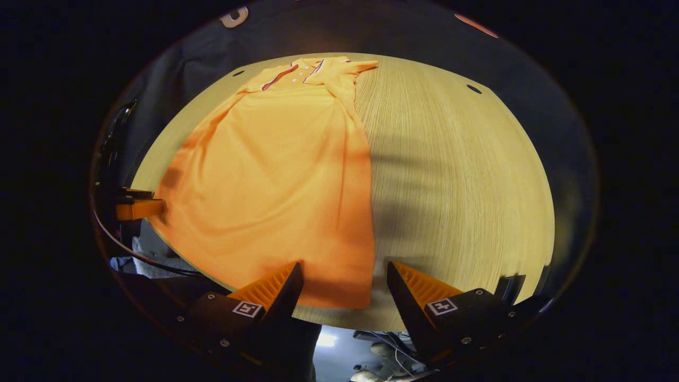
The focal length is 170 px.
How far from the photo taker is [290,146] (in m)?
0.196

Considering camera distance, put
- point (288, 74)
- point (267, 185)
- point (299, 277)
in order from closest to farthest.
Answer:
point (299, 277) < point (267, 185) < point (288, 74)

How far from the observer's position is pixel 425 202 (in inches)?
6.46

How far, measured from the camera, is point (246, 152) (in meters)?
0.194

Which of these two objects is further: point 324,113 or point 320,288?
point 324,113

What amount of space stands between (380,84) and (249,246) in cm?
36.9

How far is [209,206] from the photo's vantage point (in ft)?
0.548

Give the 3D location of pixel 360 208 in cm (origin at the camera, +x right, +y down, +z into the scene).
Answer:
(2.0, 1.4, 16.3)

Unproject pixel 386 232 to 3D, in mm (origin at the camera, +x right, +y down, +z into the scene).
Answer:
(44, 40, 154)

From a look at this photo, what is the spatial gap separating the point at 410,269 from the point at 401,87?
1.134 feet

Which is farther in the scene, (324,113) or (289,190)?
(324,113)

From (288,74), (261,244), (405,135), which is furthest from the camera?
(288,74)

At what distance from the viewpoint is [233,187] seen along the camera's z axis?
17.6 centimetres

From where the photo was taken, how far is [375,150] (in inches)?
7.53

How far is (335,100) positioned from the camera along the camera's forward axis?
0.756ft

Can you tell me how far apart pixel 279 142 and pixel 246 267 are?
17.0 centimetres

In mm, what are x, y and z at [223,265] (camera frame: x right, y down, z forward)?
(-129, 87, 139)

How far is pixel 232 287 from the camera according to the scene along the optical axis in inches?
5.23

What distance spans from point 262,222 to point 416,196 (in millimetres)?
163

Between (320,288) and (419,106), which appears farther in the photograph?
(419,106)

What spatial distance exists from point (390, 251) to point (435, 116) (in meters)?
0.240

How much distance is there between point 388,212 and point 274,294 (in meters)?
0.129

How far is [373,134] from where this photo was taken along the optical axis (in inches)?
7.93
